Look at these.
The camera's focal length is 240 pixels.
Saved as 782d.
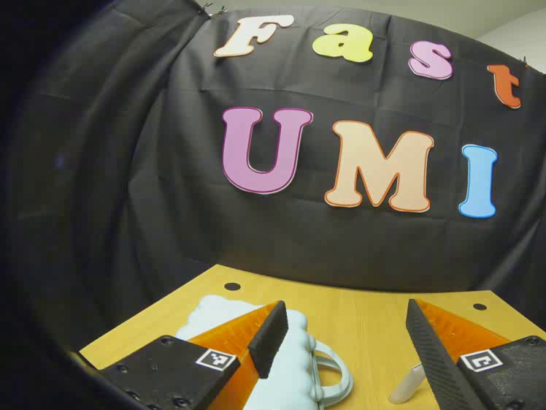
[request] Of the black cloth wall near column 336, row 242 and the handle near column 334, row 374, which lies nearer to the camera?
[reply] The handle.
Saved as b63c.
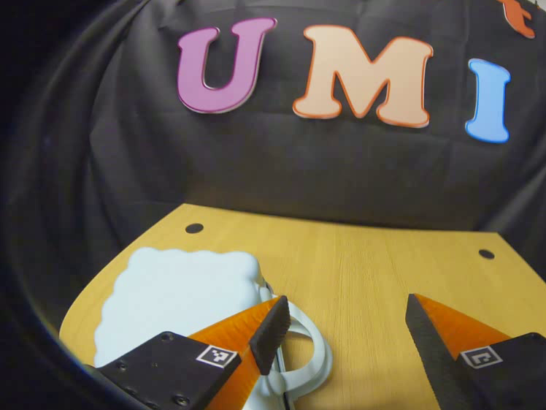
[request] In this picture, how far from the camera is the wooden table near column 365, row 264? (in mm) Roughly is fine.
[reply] Around 474 millimeters.
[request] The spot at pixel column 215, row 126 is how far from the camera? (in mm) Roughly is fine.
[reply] Around 599 millimeters.
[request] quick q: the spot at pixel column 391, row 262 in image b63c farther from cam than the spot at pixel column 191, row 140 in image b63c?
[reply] No.
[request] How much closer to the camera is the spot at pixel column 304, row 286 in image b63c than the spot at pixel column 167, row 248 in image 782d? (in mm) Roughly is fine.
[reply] 463 millimeters.
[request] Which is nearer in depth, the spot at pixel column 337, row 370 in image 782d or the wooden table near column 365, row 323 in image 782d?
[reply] The spot at pixel column 337, row 370 in image 782d.
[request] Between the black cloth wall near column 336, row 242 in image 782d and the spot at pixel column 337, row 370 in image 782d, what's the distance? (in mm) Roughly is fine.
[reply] Around 437 millimeters.
